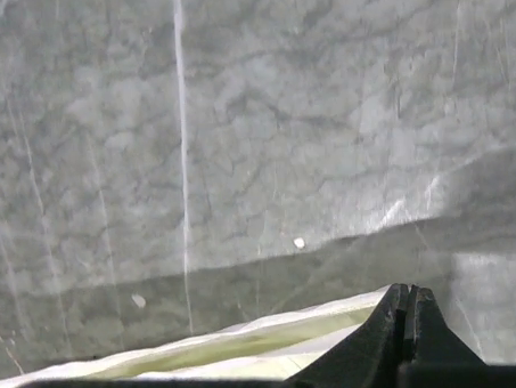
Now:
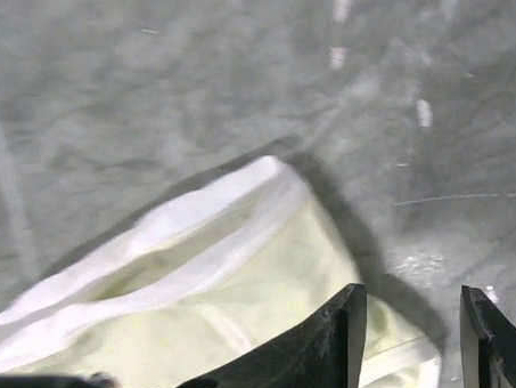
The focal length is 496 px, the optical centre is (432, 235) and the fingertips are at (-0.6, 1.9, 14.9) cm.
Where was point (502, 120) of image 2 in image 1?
out of view
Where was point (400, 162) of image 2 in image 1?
out of view
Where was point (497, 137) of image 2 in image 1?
out of view
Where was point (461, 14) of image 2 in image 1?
out of view
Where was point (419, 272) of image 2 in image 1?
out of view
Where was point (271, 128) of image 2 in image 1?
[490, 116]
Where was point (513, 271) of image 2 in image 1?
out of view
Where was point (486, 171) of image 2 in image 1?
out of view
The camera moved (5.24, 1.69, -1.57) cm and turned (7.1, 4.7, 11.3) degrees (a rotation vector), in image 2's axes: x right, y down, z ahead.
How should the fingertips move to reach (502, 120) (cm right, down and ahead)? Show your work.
In image 1: out of view, so can't triangulate
Depth by eye ≈ 15.3 cm
Right of the camera = (x - centre x) · depth / focal length = (502 - 432) · 15.3 / 496 = 2.2 cm
Down from the camera = (y - centre y) · depth / focal length = (120 - 235) · 15.3 / 496 = -3.5 cm
From the fingertips = (right, down, depth) - fingertips = (2.2, -3.5, 15.3) - (-0.6, 1.9, 14.9) = (2.8, -5.4, 0.4) cm
Is that point where the fingertips would close? no
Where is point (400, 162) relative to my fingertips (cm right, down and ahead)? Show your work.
In image 1: out of view, so can't triangulate
Depth by eye ≈ 16.2 cm
Right of the camera = (x - centre x) · depth / focal length = (400 - 432) · 16.2 / 496 = -1.0 cm
Down from the camera = (y - centre y) · depth / focal length = (162 - 235) · 16.2 / 496 = -2.4 cm
From the fingertips = (right, down, depth) - fingertips = (-1.0, -2.4, 16.2) - (-0.6, 1.9, 14.9) = (-0.4, -4.3, 1.3) cm
Is that point where the fingertips would close? no
